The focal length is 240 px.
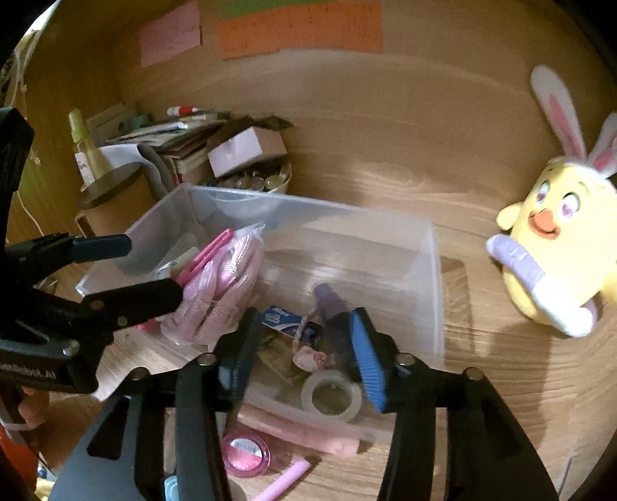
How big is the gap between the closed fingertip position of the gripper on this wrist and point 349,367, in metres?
0.047

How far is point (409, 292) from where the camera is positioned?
0.673ft

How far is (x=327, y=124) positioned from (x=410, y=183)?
12.6 centimetres

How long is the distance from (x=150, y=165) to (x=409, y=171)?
0.302 meters

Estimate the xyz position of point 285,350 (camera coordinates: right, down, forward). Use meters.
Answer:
(-0.013, 0.068, 0.164)

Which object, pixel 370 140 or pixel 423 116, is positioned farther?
pixel 370 140

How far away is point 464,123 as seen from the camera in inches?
7.48

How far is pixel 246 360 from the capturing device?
3.24 inches

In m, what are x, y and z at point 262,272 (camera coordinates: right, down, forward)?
(-0.042, 0.016, 0.240)

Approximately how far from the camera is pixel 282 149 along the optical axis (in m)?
0.281

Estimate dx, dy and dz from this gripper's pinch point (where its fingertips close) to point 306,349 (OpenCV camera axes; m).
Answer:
(0.001, 0.027, 0.024)

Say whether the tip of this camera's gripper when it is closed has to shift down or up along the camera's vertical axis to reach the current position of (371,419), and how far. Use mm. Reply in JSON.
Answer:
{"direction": "down", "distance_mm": 76}

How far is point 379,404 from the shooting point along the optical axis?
0.207 feet

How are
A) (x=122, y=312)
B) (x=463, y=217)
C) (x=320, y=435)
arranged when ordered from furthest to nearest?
(x=463, y=217), (x=320, y=435), (x=122, y=312)

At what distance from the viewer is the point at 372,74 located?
196 mm

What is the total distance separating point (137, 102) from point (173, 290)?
433 mm

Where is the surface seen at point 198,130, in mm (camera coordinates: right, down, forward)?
(-119, -143, 225)

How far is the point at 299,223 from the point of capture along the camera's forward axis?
0.216 metres

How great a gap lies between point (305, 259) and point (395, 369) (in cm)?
18.0

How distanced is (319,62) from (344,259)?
225mm

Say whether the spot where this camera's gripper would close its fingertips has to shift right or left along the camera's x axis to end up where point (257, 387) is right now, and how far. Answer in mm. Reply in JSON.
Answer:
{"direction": "left", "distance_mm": 36}

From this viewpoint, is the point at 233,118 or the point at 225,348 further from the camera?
the point at 233,118

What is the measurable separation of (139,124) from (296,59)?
290 millimetres

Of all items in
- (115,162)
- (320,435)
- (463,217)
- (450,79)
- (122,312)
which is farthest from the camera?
(463,217)

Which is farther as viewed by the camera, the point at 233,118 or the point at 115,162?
the point at 233,118

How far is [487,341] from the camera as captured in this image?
6.52 inches

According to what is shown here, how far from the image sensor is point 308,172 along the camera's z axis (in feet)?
1.008
